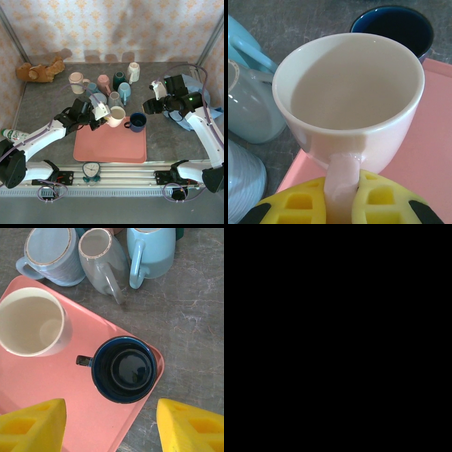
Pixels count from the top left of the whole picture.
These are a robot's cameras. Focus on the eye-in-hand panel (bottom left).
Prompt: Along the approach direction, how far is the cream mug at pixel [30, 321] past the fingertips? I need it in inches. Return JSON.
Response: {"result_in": 6.8}

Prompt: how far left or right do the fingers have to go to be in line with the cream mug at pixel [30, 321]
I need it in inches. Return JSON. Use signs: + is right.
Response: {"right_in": -4.5}

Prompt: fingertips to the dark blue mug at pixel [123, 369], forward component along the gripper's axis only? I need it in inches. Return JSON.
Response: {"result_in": 7.7}

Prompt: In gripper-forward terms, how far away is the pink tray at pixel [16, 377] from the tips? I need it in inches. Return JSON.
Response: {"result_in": 9.2}

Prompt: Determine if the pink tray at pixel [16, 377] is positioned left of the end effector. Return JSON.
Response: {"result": true}

